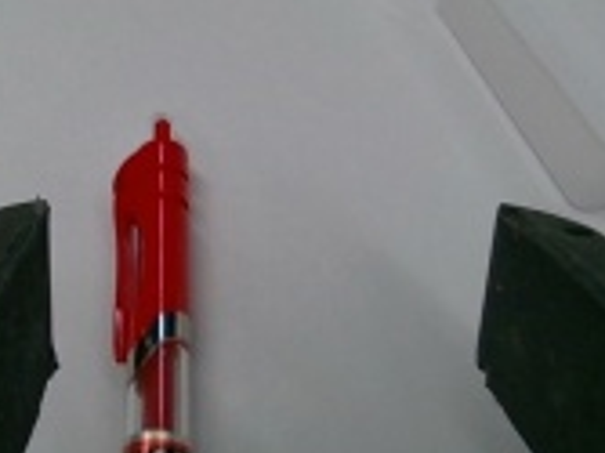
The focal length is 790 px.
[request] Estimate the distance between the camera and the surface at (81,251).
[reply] 163 millimetres
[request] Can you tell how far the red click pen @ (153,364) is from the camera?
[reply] 141 millimetres
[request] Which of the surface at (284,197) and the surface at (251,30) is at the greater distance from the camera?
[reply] The surface at (251,30)
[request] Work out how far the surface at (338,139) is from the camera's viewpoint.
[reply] 187 millimetres
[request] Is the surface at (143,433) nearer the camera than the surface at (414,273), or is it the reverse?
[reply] The surface at (143,433)
